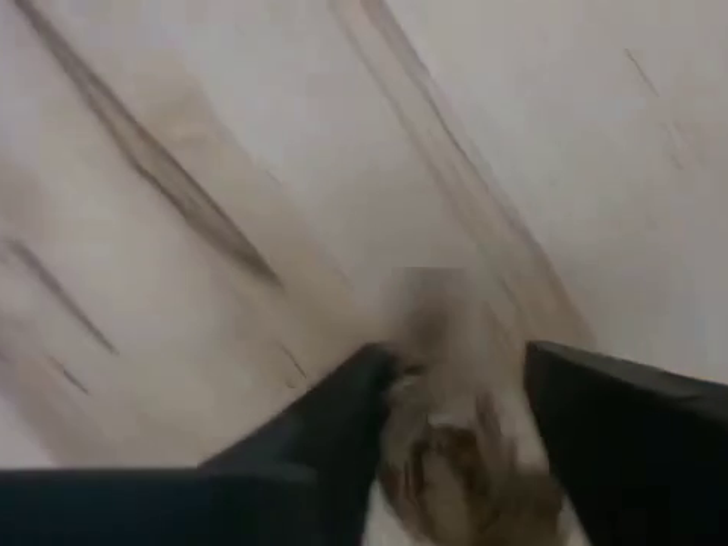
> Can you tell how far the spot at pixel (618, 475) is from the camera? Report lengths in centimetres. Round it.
6 cm.
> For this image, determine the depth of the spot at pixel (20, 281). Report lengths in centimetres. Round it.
13 cm.
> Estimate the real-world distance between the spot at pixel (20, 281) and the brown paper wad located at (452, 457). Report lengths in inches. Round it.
5 in.
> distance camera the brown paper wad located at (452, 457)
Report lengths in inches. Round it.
5 in.
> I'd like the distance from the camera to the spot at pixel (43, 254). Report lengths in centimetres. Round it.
13 cm.
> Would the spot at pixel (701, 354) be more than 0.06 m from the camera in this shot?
Yes.
